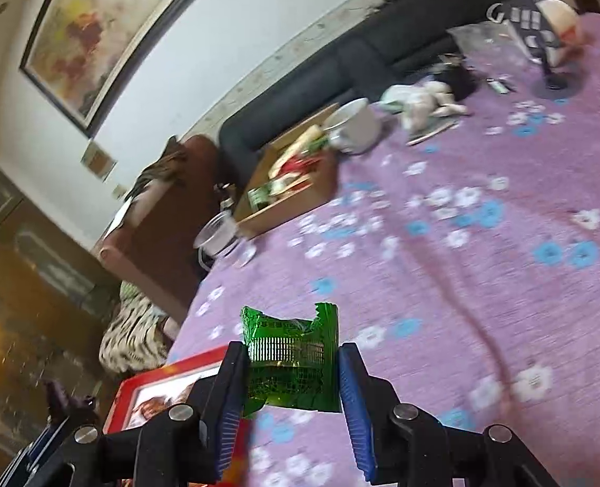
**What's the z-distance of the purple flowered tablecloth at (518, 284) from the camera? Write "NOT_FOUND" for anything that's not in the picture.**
roughly 19.2 centimeters

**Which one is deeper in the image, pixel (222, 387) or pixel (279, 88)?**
pixel (279, 88)

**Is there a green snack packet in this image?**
yes

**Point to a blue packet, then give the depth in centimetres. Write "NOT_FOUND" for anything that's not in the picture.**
NOT_FOUND

